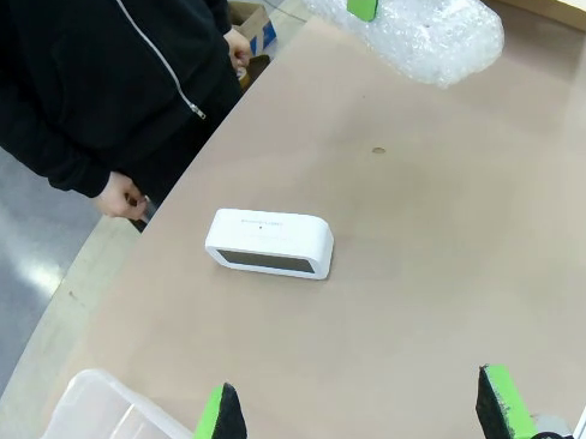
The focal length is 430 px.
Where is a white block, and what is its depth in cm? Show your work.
Position in the image: (270, 244)
Endpoints: (208, 234), (333, 250)
Span in pixels = sqrt((333 - 208)^2 + (250 - 234)^2) = 126 px
Real span: about 14.0 cm
Distance = focal length * real span / span in pixels = 430 * 14.0 / 126 = 47.8 cm
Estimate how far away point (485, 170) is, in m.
0.516
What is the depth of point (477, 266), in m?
0.476
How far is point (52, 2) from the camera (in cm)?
40.8
